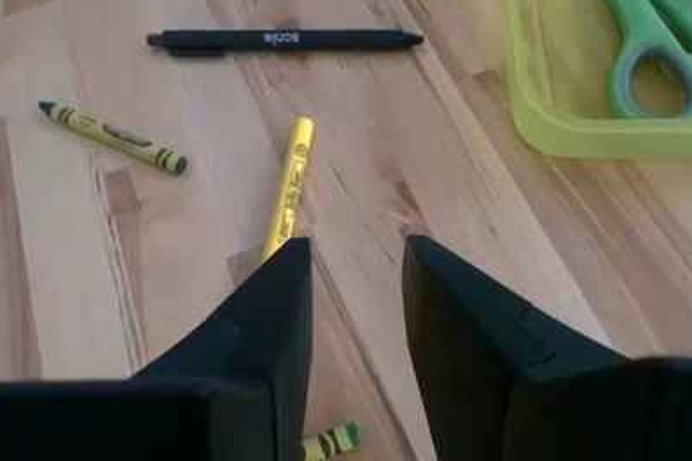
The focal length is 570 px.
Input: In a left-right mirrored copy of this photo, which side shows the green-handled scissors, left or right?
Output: Left
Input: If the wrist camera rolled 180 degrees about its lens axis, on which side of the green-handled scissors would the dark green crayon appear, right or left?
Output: Right
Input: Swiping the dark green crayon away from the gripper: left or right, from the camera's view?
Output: Left
